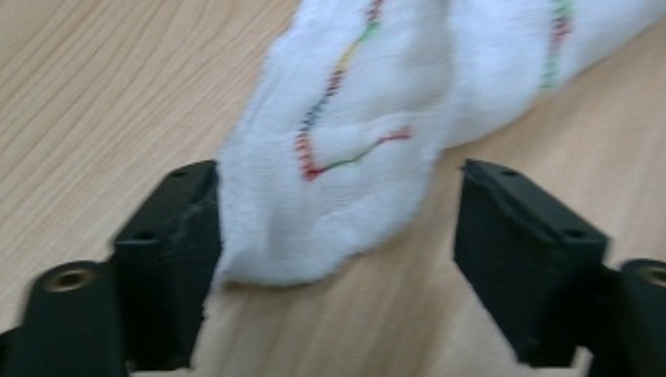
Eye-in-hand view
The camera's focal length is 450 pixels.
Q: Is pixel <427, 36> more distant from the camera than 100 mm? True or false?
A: True.
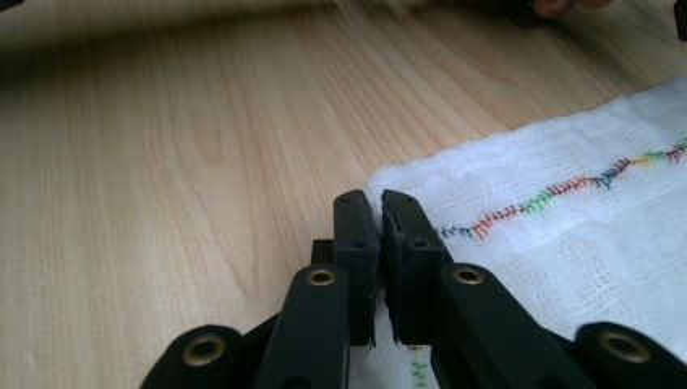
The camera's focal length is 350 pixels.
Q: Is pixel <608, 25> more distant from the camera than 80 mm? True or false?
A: True.
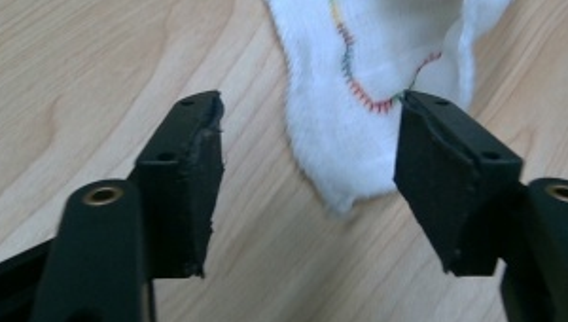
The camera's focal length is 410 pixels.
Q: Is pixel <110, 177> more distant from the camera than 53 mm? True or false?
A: True.
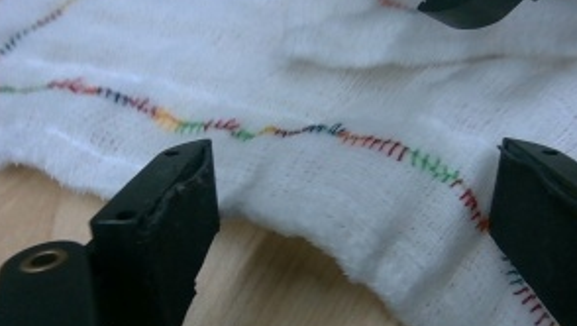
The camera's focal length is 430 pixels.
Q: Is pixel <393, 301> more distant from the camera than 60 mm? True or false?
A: True.
